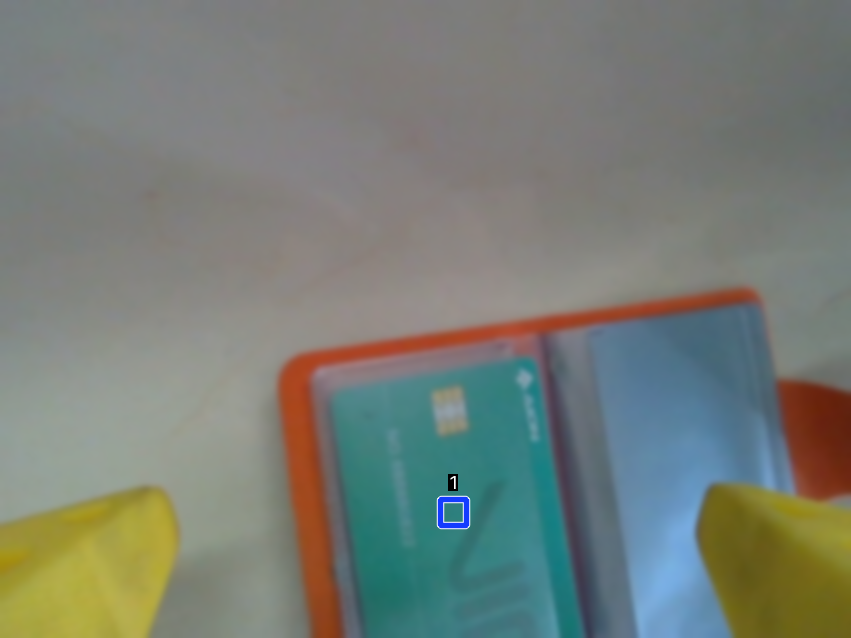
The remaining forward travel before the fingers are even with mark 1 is 0.025 metres.
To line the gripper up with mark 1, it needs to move 0.005 metres to the right.
